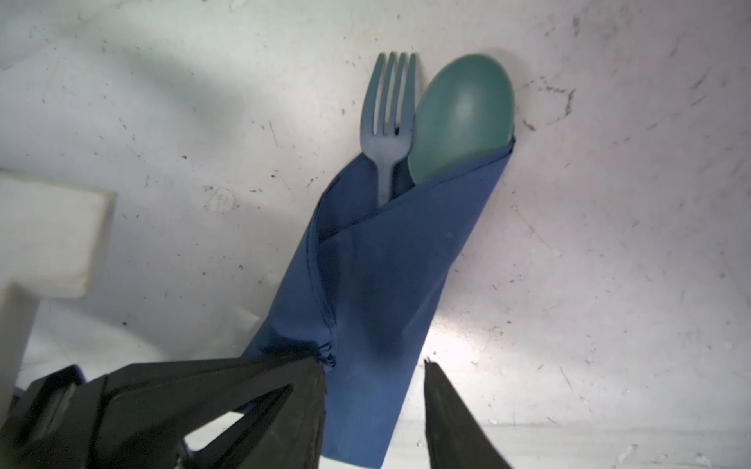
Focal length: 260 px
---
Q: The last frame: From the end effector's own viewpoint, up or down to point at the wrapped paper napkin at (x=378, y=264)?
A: up
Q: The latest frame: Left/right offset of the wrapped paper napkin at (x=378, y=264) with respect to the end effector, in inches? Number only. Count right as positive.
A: 0.2
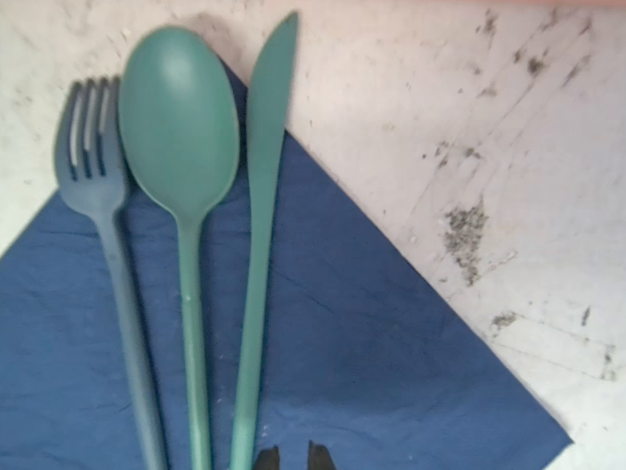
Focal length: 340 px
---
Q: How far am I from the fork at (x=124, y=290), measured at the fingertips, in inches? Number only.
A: 3.1
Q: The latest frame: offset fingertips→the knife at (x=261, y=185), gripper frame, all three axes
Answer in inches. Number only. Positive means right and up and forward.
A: [-0.3, 2.3, 2.4]
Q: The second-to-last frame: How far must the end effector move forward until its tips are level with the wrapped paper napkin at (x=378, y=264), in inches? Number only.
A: 1.7
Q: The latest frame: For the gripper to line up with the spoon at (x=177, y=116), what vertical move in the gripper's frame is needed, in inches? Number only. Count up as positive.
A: 3.1
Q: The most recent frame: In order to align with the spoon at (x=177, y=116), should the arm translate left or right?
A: left
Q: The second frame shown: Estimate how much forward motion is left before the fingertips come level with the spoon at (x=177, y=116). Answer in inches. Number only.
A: 2.3
